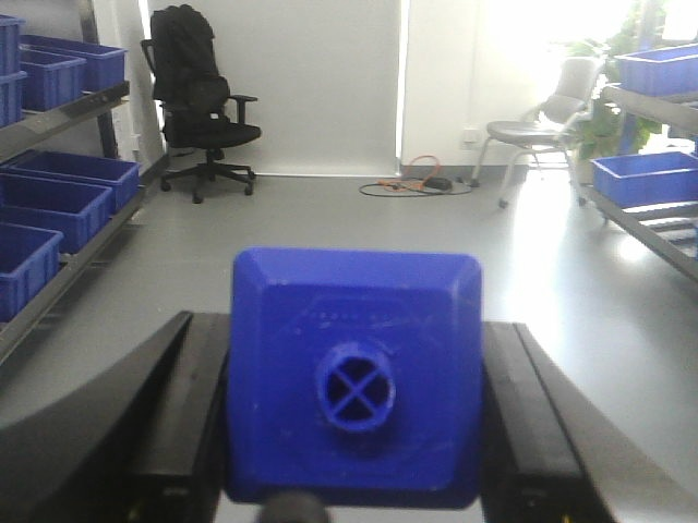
Estimate the distance that separates pixel (425,228) and the wider blue block at (354,376). [m] Just the number. Answer: 2.83
How much further from the camera does pixel (550,224) appear to be than the wider blue block at (354,376) (m)? Just the number. Answer: 2.82
I'm trying to tell which is farther from the camera, pixel (647,367) or pixel (346,109). Answer: pixel (346,109)
Estimate how far from the lens pixel (606,284) is. [m] Just the number. Answer: 2.29
